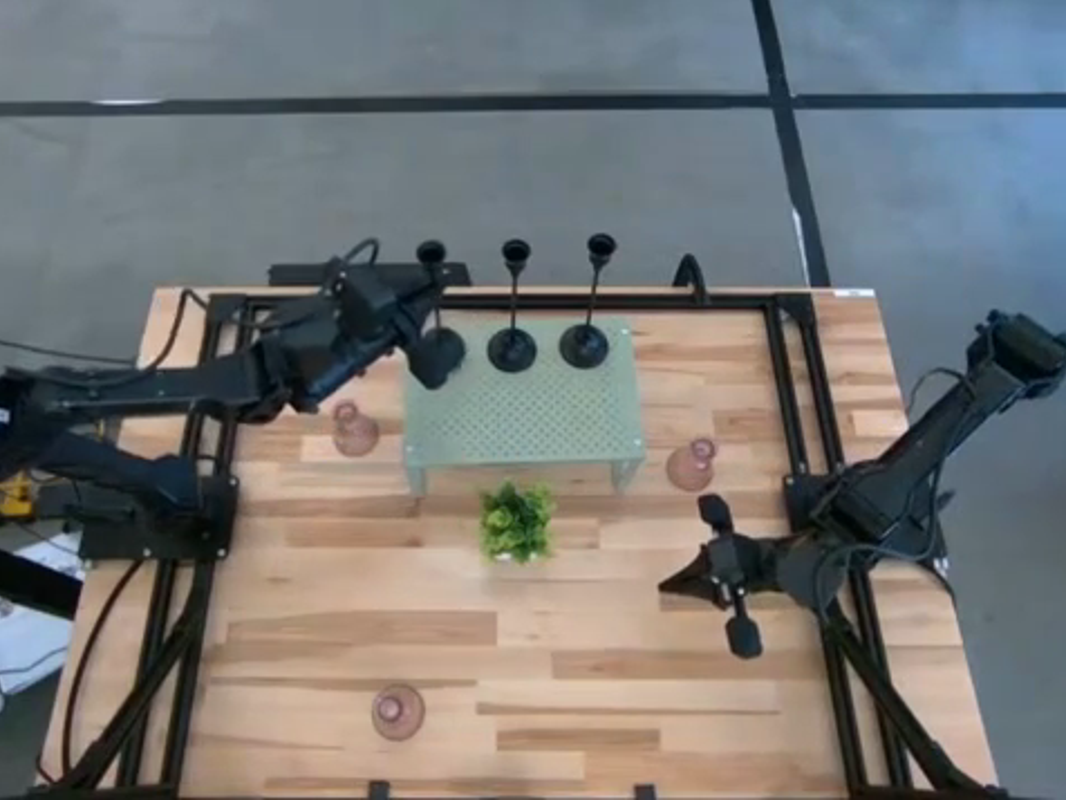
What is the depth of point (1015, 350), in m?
0.763
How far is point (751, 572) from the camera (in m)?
0.773
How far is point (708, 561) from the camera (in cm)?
84.0
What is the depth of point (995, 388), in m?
0.725
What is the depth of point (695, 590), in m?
0.844
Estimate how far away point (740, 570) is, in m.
0.761
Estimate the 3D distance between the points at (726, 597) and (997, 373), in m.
0.369
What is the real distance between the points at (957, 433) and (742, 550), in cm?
25.0
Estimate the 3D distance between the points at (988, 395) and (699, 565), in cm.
35.2
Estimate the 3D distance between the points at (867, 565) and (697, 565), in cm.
18.5
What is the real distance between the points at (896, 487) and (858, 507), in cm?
4.4
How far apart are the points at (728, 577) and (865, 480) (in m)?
0.180
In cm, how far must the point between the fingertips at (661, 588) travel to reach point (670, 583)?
1.5
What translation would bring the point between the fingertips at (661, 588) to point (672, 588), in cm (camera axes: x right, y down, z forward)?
1.0, -0.4, -1.6
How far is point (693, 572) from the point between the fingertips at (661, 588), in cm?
4.8
